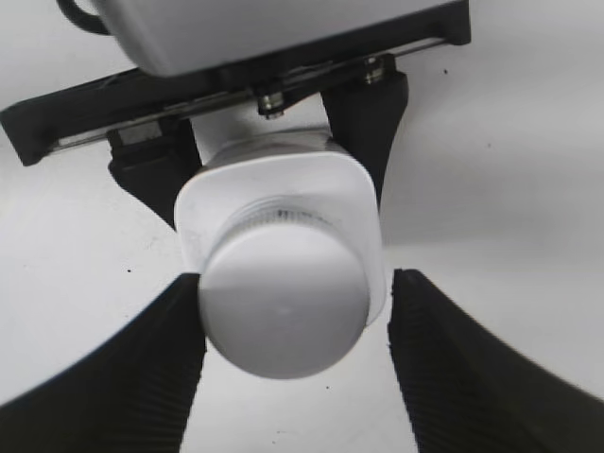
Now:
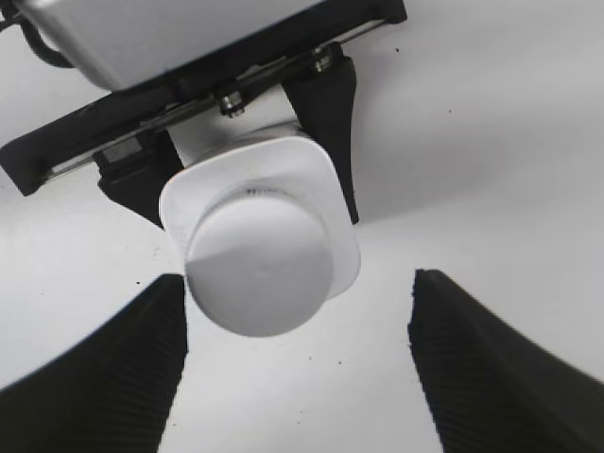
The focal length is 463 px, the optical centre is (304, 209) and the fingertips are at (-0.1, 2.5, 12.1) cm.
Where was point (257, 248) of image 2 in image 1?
[283, 283]
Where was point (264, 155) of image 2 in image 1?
[301, 169]
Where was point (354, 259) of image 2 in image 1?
[381, 297]
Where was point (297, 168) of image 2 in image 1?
[336, 189]
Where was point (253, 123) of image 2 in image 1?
[281, 123]
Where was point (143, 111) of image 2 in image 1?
[171, 94]
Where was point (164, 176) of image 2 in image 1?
[184, 172]
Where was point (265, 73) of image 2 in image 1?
[308, 74]
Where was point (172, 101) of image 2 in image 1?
[207, 90]
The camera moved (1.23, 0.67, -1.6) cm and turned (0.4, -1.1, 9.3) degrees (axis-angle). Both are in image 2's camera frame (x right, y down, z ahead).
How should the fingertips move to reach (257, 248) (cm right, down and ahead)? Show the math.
In image 1: (283, 283)
Lens distortion: small
With the camera's turn undone = (283, 283) rotated by (-0.4, 1.1, -9.3) degrees = (304, 288)
Disparity in x = 304 - 257 = 47 px
Pixels from centre = 304 - 304 = 0 px
Depth = (focal length · move right - pixels from centre · move ahead) / disparity = (463 · 1.23 - 0 · (-1.6)) / 47 = (569.49 - 0) / 47 = 569.49 / 47 = 12.1 cm
Right of the camera = (x - centre x) · depth / focal length = (257 - 304) · 12.1 / 463 = -1.2 cm
Down from the camera = (y - centre y) · depth / focal length = (248 - 209) · 12.1 / 463 = 1.0 cm
Offset = (right, down, depth) - fingertips = (-1.2, 1.0, 12.1) - (-0.1, 2.5, 12.1) = (-1.1, -1.5, 0.0) cm
Between the fingers? maybe
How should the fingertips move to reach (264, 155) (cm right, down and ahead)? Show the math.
In image 1: (301, 169)
Lens distortion: small
With the camera's turn undone = (301, 169) rotated by (-0.4, 1.1, -9.3) degrees = (304, 173)
Disparity in x = 304 - 264 = 40 px
Pixels from centre = 304 - 304 = 0 px
Depth = (focal length · move right - pixels from centre · move ahead) / disparity = (463 · 1.23 - 0 · (-1.6)) / 40 = (569.49 - 0) / 40 = 569.49 / 40 = 14.2 cm
Right of the camera = (x - centre x) · depth / focal length = (264 - 304) · 14.2 / 463 = -1.2 cm
Down from the camera = (y - centre y) · depth / focal length = (155 - 209) · 14.2 / 463 = -1.7 cm
Offset = (right, down, depth) - fingertips = (-1.2, -1.7, 14.2) - (-0.1, 2.5, 12.1) = (-1.1, -4.2, 2.1) cm
Between the fingers? no
